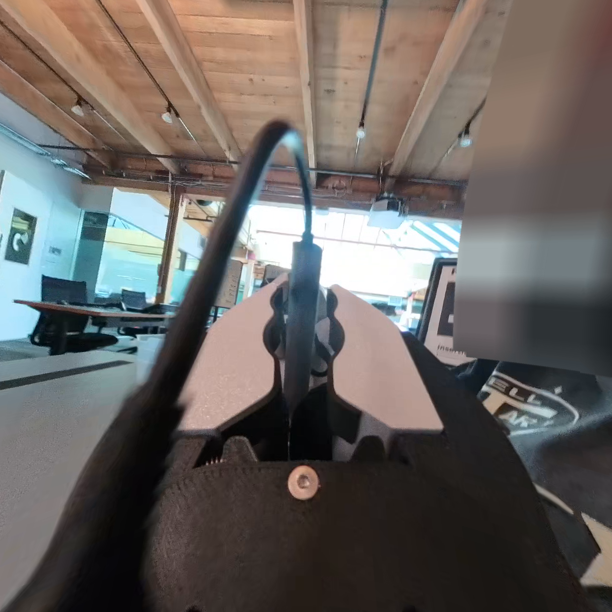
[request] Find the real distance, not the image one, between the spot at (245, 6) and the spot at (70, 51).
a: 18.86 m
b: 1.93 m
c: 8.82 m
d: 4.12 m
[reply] b
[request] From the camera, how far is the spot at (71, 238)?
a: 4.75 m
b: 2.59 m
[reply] a
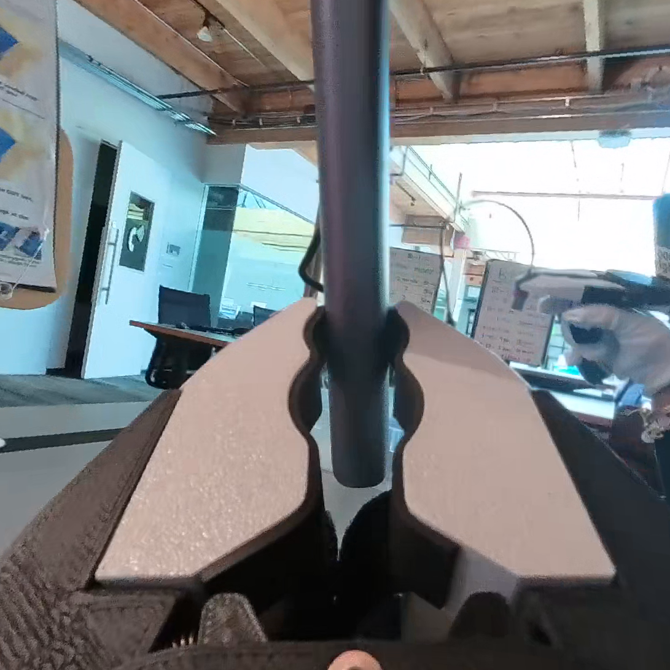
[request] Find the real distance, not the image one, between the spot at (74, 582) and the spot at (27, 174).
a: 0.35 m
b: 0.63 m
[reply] b
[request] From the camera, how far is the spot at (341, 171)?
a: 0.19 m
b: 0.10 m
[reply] b
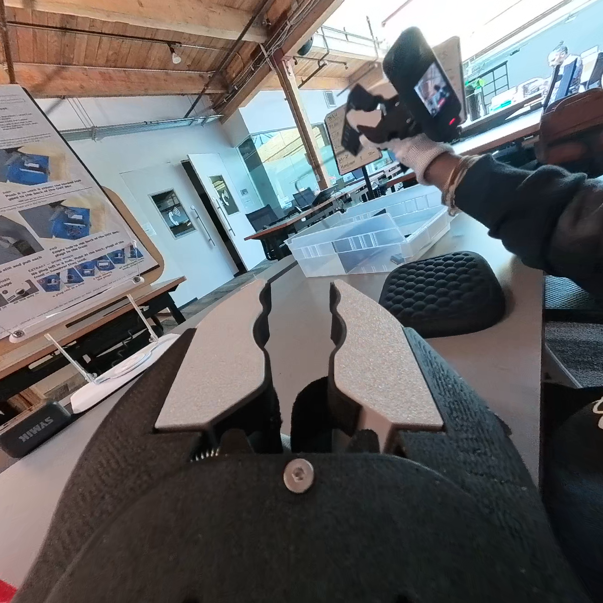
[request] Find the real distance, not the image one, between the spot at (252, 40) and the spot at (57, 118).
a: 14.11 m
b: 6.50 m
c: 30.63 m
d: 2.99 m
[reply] d
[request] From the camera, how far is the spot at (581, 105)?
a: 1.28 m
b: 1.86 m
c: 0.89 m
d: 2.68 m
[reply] a
